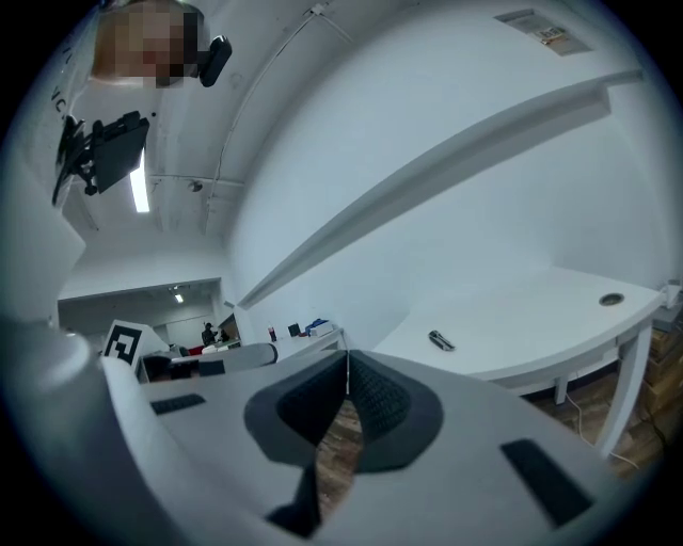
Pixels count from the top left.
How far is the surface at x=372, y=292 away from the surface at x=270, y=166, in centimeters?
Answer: 177 centimeters
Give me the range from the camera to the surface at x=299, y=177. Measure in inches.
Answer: 48 inches
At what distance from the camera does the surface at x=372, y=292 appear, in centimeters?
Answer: 105 centimeters
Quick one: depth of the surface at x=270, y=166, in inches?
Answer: 62 inches
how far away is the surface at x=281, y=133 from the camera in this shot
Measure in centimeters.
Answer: 142 centimeters
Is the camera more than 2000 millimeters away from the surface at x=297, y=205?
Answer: No
